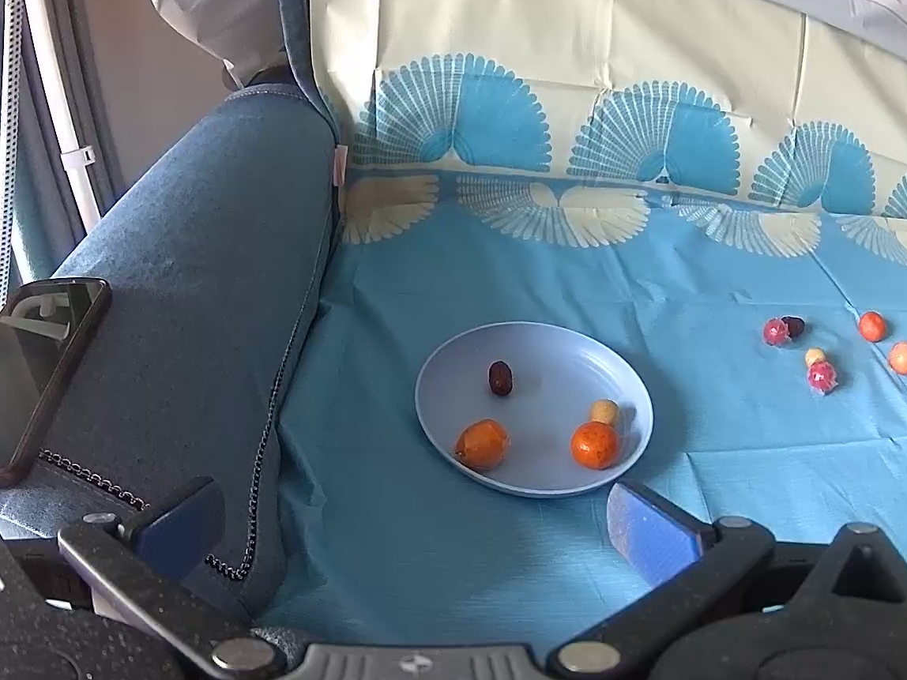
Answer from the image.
With the gripper camera view in mind, would the pale blue plate located at (561, 369) be narrower than 30 cm?
yes
i want the small yellow fruit located at (604, 412) where the pale blue plate located at (561, 369) is. how far left/right, up/down and forward/back in camera terms? In centimeters, please.
2.3 cm to the left, then 3.3 cm up, then 6.4 cm forward
